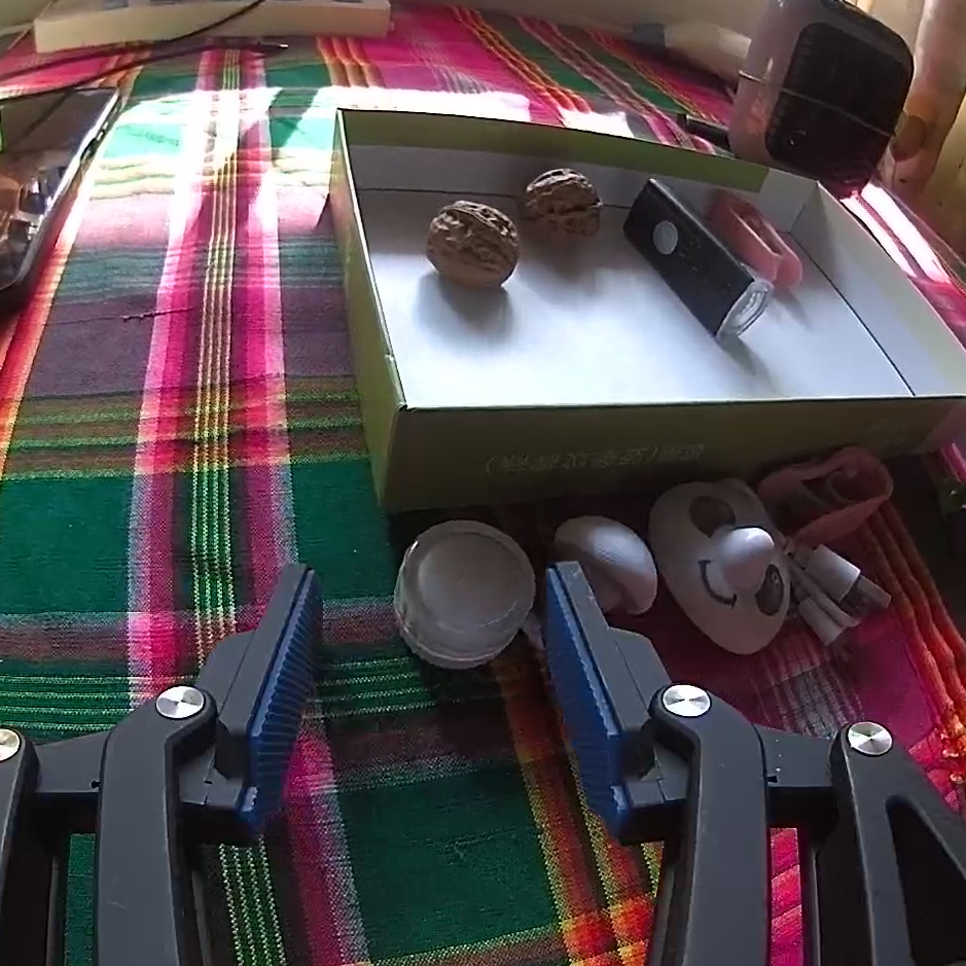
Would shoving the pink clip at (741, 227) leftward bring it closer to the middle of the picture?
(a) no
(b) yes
(b) yes

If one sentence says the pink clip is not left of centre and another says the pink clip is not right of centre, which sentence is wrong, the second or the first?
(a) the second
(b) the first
(a) the second

